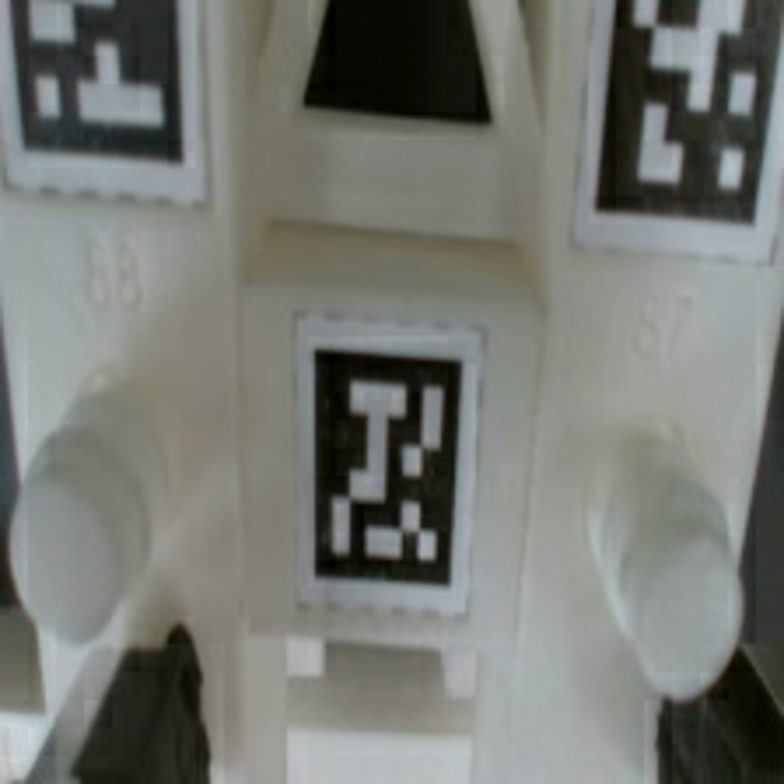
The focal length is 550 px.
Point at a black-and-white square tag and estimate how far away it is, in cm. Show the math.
Position in the image: (386, 411)
Edges: (301, 461), (472, 471)
Size in pixels = √((472 - 301)² + (471 - 461)²) = 171 px
Physical size ≈ 2.4 cm
Depth = focal length × physical size / size in pixels = 550 × 2.4 / 171 = 7.7 cm
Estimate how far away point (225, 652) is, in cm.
7.6
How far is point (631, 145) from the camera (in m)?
0.068
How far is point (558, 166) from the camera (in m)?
0.069
